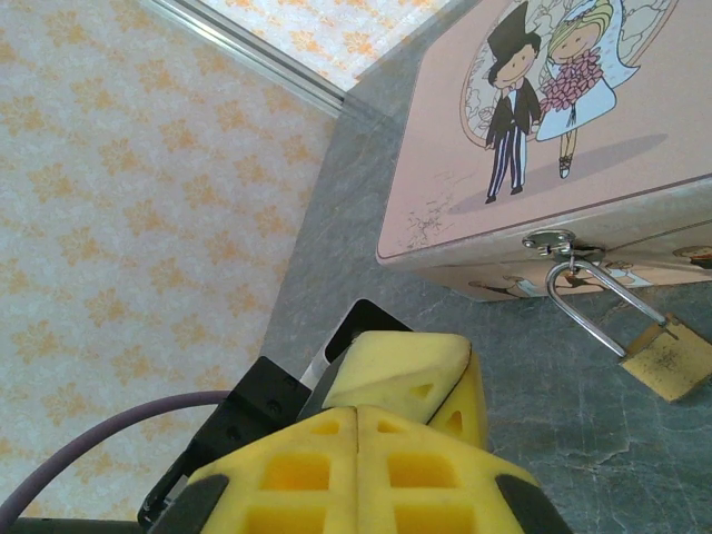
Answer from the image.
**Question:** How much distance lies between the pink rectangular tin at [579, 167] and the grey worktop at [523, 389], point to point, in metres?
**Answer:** 0.140 metres

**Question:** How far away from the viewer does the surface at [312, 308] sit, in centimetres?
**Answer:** 55.1 centimetres

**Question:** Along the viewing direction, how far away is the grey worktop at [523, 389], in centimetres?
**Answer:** 25.3 centimetres

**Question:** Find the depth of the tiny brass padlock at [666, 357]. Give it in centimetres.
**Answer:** 17.8 centimetres

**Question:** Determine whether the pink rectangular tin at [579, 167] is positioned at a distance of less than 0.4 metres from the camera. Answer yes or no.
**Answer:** yes

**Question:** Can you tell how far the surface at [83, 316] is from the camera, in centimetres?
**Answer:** 61.6 centimetres

